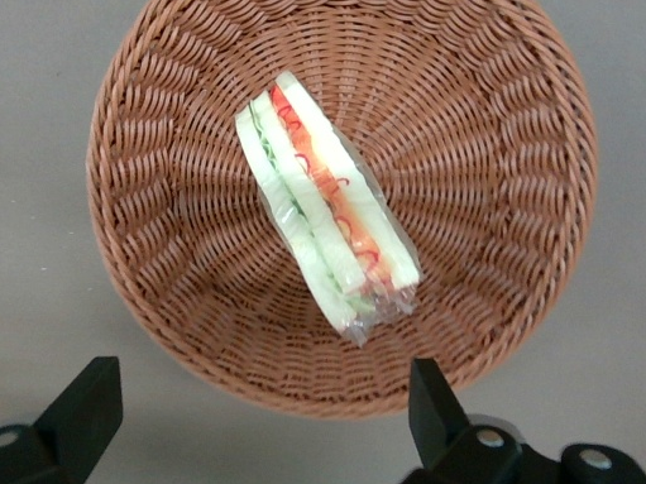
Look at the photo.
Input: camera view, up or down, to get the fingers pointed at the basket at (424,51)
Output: Up.
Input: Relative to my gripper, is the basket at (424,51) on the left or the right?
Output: Right.
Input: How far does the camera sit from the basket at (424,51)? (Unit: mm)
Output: Approximately 304 mm.
